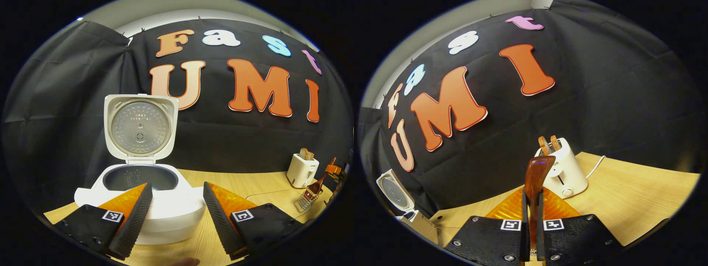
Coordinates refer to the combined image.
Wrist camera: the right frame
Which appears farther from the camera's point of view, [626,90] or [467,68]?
[467,68]

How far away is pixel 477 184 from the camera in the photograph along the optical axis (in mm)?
481

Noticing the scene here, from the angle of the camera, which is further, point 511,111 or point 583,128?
point 583,128

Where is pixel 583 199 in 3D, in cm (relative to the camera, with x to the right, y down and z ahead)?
(14.9, 21.2, 25.8)

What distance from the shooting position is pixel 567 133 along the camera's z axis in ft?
1.72

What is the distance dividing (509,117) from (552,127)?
18.4cm

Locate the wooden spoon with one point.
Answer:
[535,177]

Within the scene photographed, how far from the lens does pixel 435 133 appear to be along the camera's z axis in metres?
0.41

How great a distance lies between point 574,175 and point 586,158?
0.784 feet

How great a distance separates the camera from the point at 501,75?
43.4cm

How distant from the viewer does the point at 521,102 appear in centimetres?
46.4

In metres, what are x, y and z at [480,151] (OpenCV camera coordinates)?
(-0.214, 0.086, 0.461)

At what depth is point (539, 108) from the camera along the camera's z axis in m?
0.48

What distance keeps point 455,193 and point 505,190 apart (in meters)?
0.28

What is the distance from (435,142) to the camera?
41.0 centimetres

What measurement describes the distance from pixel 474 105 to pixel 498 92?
11.2cm

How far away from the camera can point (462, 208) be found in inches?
17.68

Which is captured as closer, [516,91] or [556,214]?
[556,214]
